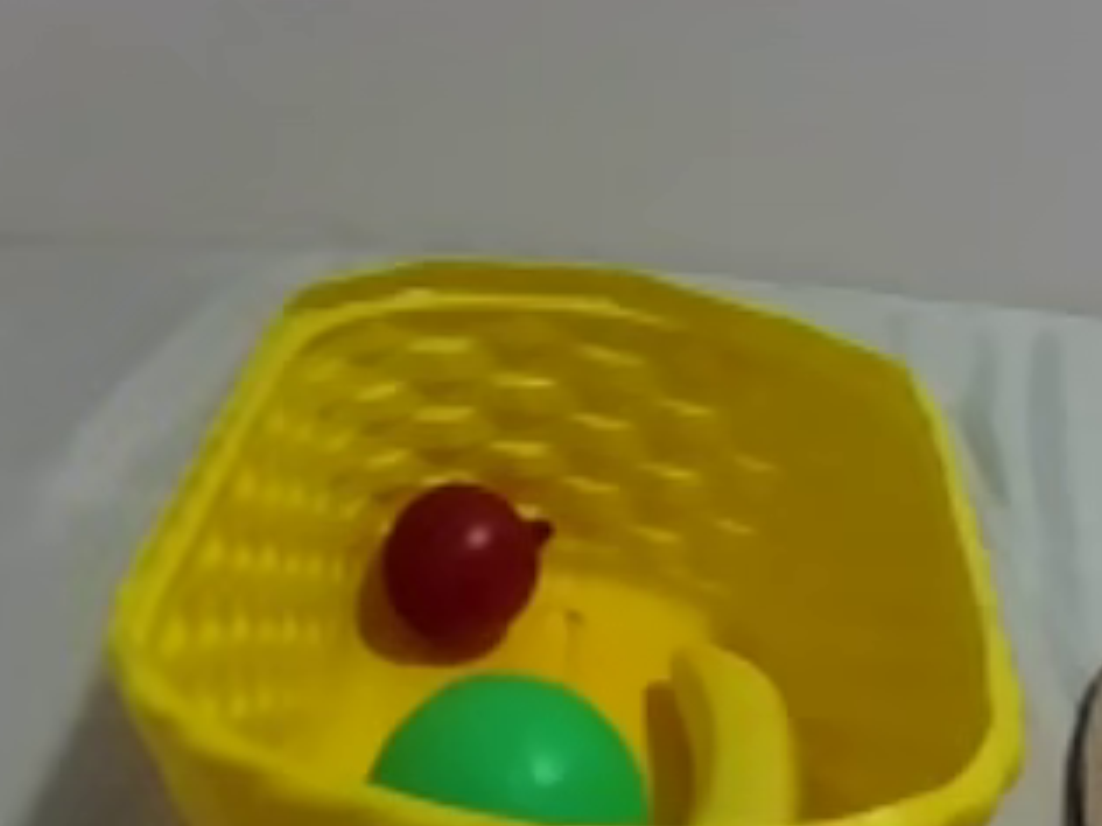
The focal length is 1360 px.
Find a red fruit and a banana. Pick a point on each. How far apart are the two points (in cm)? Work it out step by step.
Red fruit: pixel (460, 544), depth ≈ 39.2 cm
Banana: pixel (729, 701), depth ≈ 36.9 cm
Difference in the image plane ≈ 8.7 cm
Depth difference = 39.2 − 36.9 = 2.3 cm
Total distance = √(difference in the image plane² + depth difference²) = √(8.7² + 2.3²) = 9.0 cm
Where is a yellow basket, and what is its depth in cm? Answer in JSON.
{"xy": [722, 446], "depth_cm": 41.6}
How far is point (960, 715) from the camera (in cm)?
27.0
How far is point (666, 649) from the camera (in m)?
0.42
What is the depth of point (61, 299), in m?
0.60
